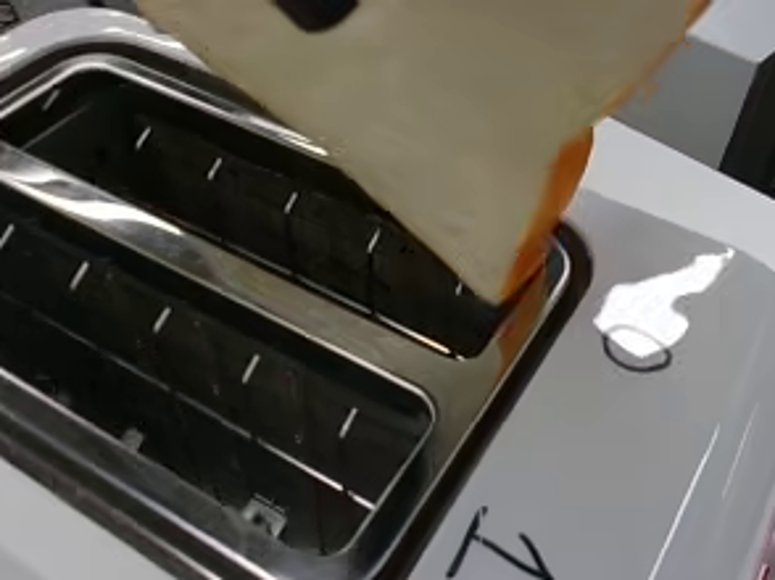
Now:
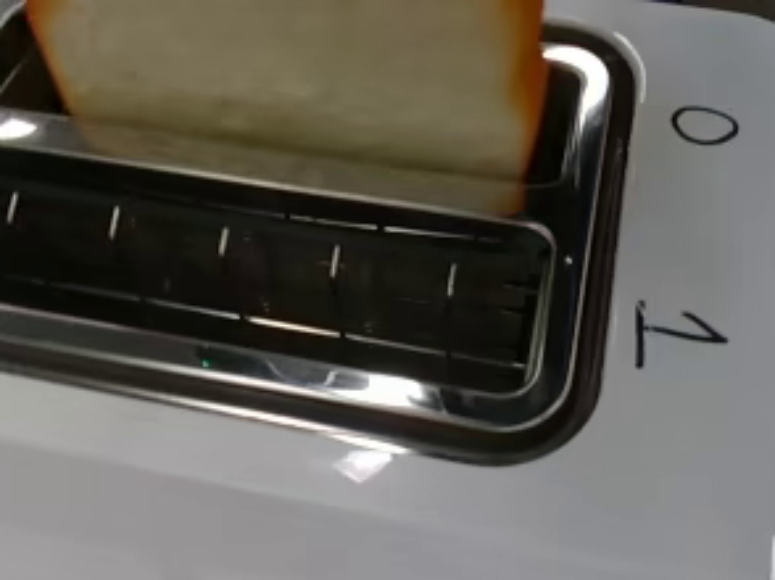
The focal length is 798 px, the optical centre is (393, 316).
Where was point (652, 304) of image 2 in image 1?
[491, 513]
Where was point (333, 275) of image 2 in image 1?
[244, 381]
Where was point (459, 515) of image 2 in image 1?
out of view
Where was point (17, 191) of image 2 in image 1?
[12, 223]
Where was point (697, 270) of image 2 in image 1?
[556, 494]
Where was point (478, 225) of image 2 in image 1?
[375, 380]
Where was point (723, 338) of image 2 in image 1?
[549, 576]
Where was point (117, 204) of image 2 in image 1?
[86, 260]
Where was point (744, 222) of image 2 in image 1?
[627, 461]
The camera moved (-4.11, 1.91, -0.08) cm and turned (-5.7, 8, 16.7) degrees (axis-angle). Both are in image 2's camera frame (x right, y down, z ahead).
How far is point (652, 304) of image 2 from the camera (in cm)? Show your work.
Match in image 1: (491, 513)
Lens distortion: small
With the camera's turn undone = (491, 513) rotated by (5.7, -8, -16.7) degrees = (419, 410)
Parallax in x = 419 - 652 = -233 px
Pixels from centre = 419 - 393 = 26 px
Depth = (focal length × move right - pixels from centre × move ahead) / parallax = (798 × (-4.11) - 26 × (-0.08)) / (-233) = (-3279.78 - (-2.08)) / (-233) = -3277.7 / (-233) = 14.1 cm
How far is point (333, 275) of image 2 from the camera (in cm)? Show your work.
Match in image 1: (244, 381)
Lens distortion: small
With the camera's turn undone = (244, 381) rotated by (5.7, -8, -16.7) degrees = (142, 361)
Parallax in x = 142 - 333 = -191 px
Pixels from centre = 142 - 393 = -251 px
Depth = (focal length × move right - pixels from centre × move ahead) / parallax = (798 × (-4.11) - (-251) × (-0.08)) / (-191) = (-3279.78 - 20.08) / (-191) = -3299.86 / (-191) = 17.3 cm
